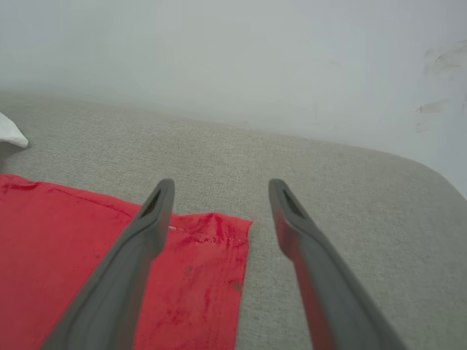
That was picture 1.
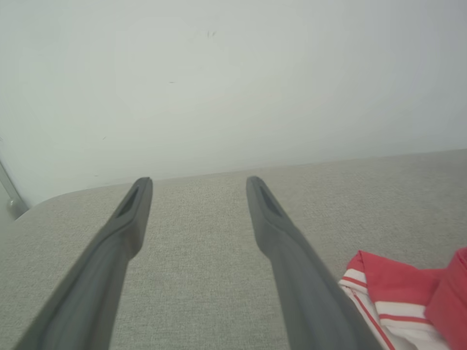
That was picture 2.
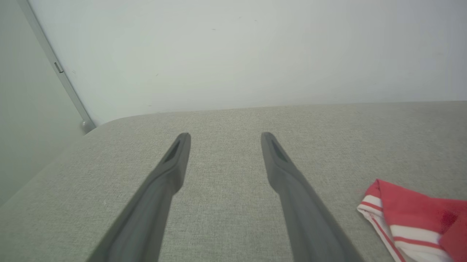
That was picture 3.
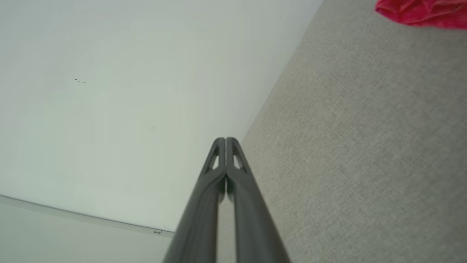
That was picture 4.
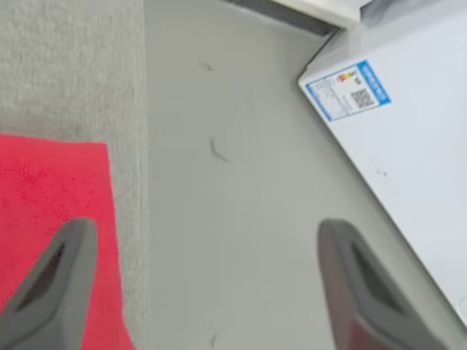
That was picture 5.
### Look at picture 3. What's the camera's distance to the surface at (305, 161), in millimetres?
Approx. 244 millimetres.

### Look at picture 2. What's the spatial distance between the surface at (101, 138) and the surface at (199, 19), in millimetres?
Approx. 390 millimetres.

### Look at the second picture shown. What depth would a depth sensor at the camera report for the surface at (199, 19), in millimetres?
Approx. 498 millimetres.

